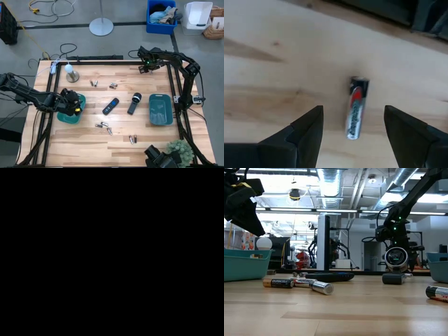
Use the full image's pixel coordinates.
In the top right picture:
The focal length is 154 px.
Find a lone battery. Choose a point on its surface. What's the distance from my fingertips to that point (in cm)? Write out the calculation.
Where the fingertips would meet: pixel (354, 112), depth ≈ 10.9 cm
Lone battery: pixel (355, 108), depth ≈ 12.0 cm
Ahead = object depth − fingertip depth = 12.0 − 10.9 = 1.1 cm
Right of the fingertips ≈ 0.2 cm
Down from the fingertips ≈ -0.2 cm
Straight-line distance = √(ahead² + right² + down²) = √(1.1² + 0.2² + (-0.2)²) = 1.1 cm
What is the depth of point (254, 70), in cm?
10.5
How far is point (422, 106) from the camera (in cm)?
15.1
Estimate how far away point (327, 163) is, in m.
0.139
